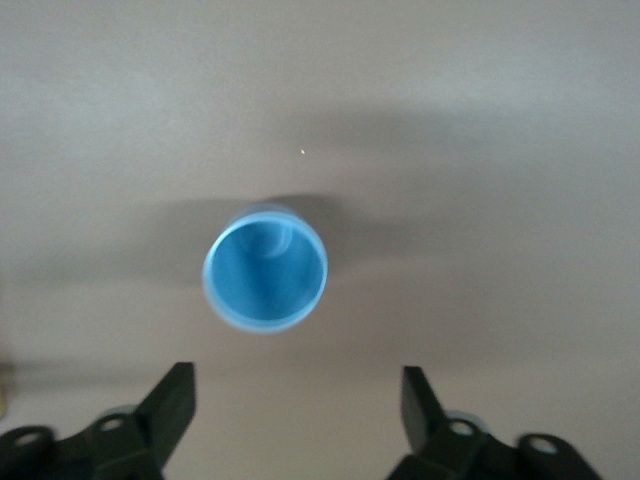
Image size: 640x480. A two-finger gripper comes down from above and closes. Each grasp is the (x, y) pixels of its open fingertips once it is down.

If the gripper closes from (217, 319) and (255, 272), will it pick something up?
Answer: Yes

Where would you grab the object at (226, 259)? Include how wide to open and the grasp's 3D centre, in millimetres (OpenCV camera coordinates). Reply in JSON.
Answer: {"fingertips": [[198, 285], [285, 200]], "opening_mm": 89, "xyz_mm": [-59, 0, 278]}

